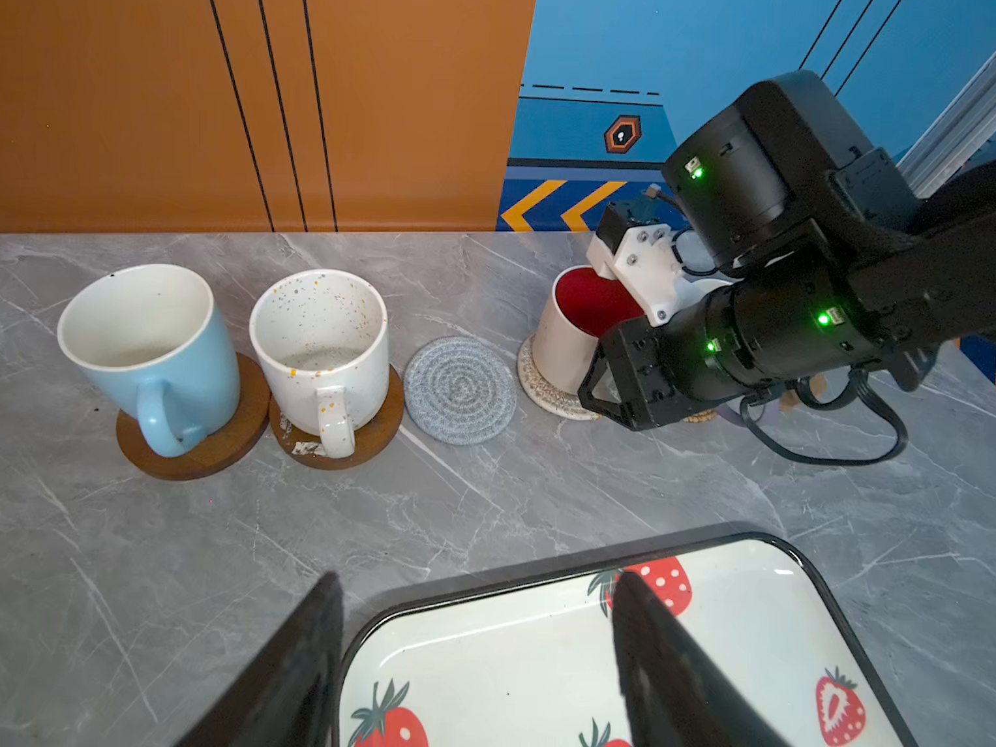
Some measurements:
sideways offset of the speckled cup from fingertips - 13.1 cm left
the strawberry tray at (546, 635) relative offset (hand frame) - 4.7 cm right, 20.9 cm down, 12.3 cm forward
gap fingertips the cream coaster at (546, 392) - 32.4 cm
lateral move to align with the grey woven coaster at (458, 392) - 1.6 cm left
